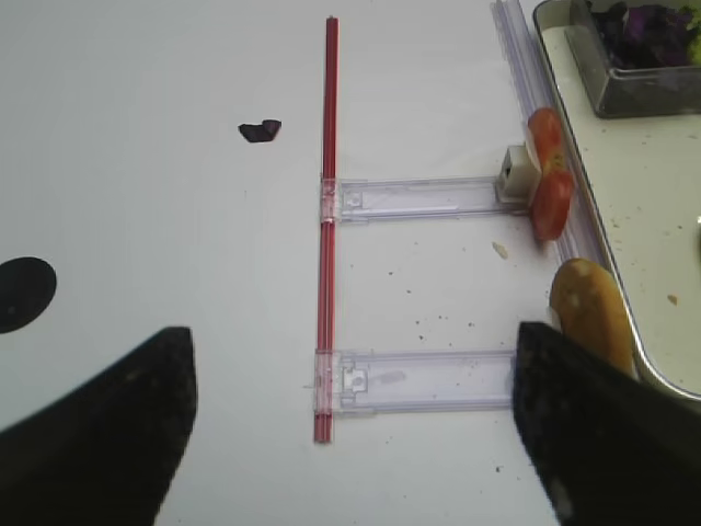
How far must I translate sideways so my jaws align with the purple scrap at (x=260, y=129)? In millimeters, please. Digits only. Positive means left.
+75

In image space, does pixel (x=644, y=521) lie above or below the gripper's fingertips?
below

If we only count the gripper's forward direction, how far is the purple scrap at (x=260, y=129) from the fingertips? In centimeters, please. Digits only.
35.7

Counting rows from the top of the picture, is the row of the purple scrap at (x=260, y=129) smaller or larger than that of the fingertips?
smaller

